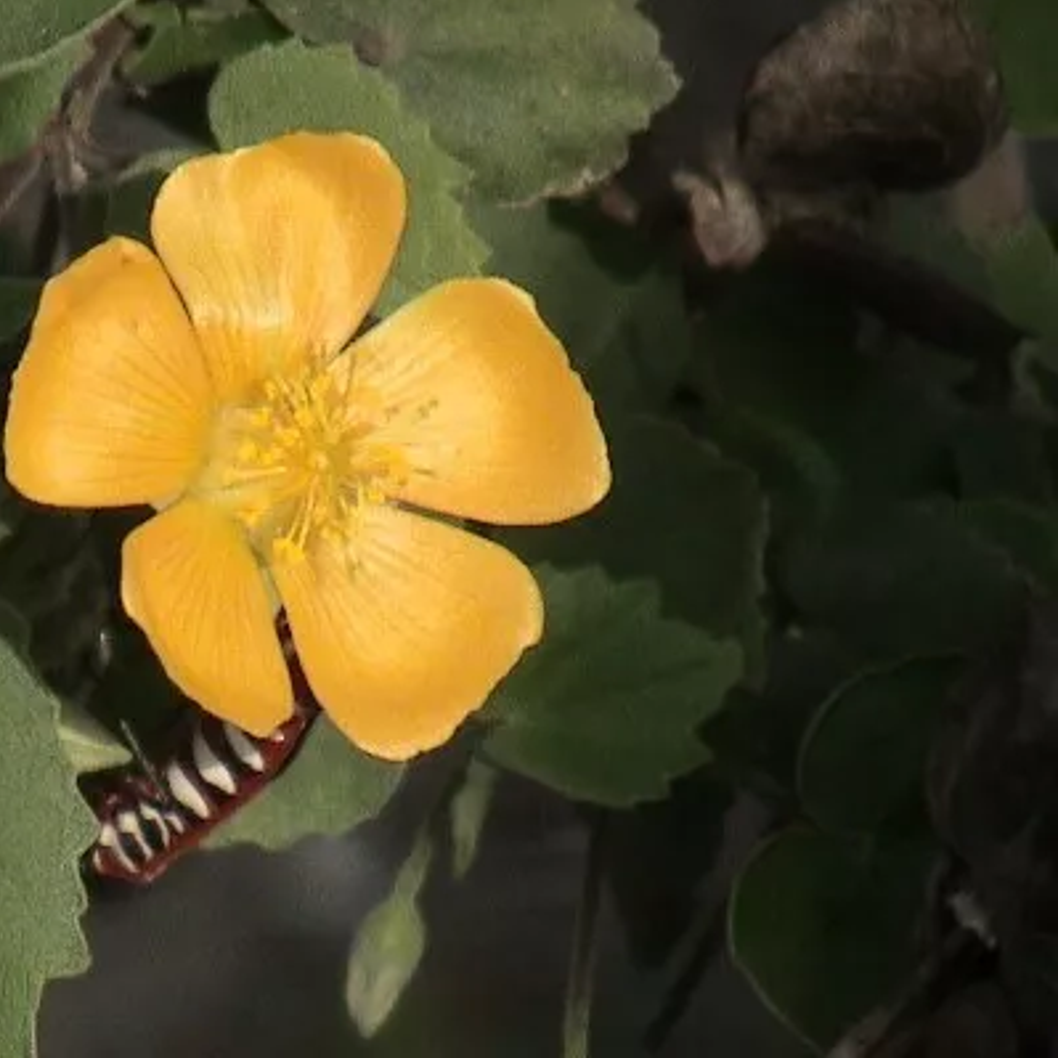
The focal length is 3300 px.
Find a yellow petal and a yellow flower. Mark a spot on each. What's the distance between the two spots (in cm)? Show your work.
Yellow petal: at (481, 407), depth ≈ 19.0 cm
Yellow flower: at (308, 441), depth ≈ 18.6 cm
Gap across the image ≈ 1.0 cm
Depth gap = 19.0 − 18.6 = 0.4 cm
Straight-line distance = √(gap across the image² + depth gap²) = √(1.0² + 0.4²) = 1.1 cm
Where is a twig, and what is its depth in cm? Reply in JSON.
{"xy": [30, 160], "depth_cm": 19.8}
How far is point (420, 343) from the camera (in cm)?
19.0
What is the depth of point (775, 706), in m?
0.232
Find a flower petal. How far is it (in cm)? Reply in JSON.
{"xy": [107, 388], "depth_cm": 17.7}
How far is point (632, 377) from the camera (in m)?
0.225
